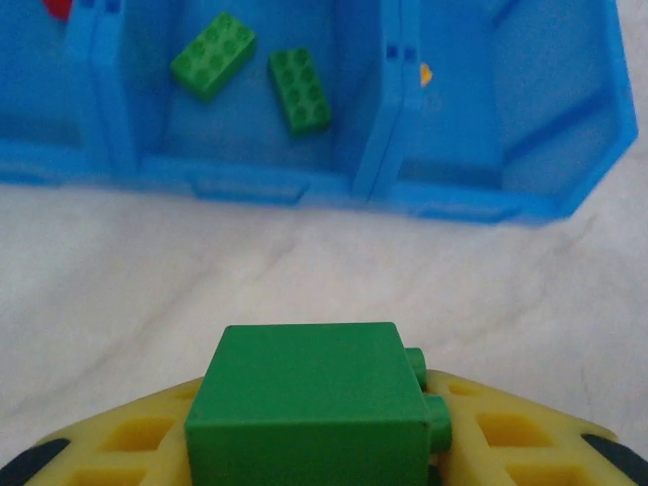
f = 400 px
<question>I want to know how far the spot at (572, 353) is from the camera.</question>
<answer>approximately 32.3 cm</answer>
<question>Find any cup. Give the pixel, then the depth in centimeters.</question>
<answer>can't see any cup</answer>
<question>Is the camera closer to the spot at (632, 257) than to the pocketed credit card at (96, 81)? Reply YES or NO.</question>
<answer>can't see any pocketed credit card</answer>
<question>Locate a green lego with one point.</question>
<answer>(313, 405)</answer>
